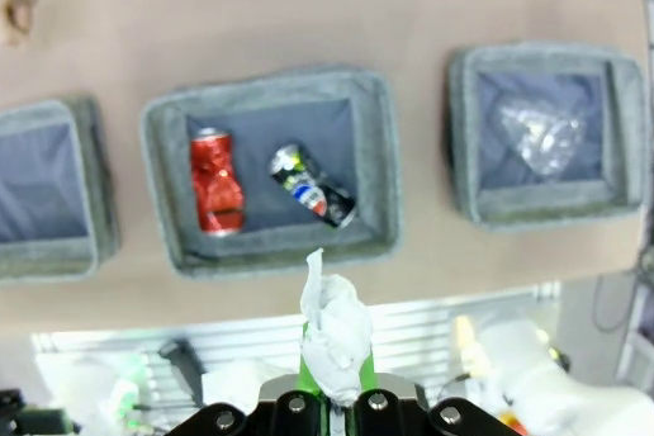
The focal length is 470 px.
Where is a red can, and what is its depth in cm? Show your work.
Pixel: (216, 180)
Endpoints: (209, 128), (225, 234)
Size in pixels = √((225 - 209)² + (234 - 128)²) = 107 px
Actual size ≈ 13.1 cm
Depth = focal length × actual size / size in pixels = 470 × 13.1 / 107 = 57.5 cm
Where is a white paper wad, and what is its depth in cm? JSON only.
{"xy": [331, 326], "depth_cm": 12.4}
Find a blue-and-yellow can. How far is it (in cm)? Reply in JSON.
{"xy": [312, 186], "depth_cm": 55.5}
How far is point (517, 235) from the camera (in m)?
0.628
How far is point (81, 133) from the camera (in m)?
0.504
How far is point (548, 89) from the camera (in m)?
0.556
